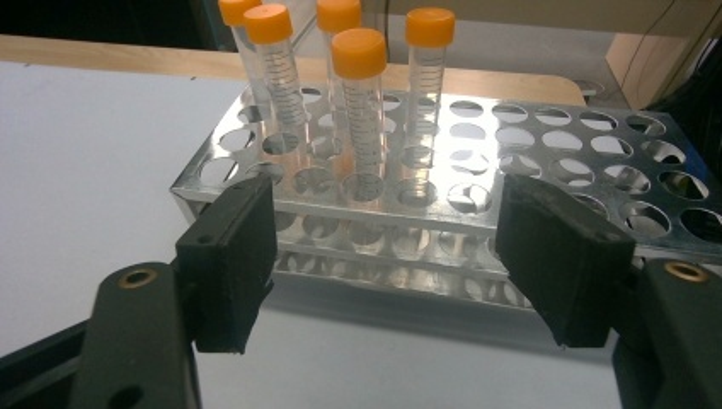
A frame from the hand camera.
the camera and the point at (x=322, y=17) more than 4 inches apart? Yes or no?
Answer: yes
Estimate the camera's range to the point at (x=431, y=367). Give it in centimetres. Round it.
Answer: 18
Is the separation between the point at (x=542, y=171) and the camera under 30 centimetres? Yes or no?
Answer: yes
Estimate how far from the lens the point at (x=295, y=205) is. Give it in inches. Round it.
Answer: 6
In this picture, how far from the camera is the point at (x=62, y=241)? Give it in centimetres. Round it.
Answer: 24
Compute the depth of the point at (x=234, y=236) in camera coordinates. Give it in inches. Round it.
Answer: 3
